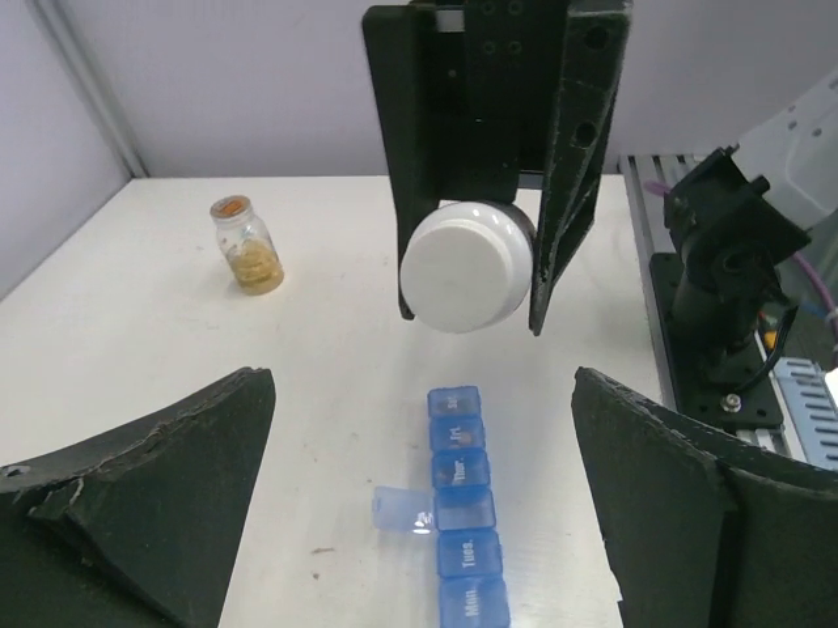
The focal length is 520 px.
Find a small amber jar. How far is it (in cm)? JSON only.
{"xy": [242, 236], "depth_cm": 50.0}
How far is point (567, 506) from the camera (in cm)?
34.6
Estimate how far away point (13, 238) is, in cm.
62.6
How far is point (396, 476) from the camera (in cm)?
37.7
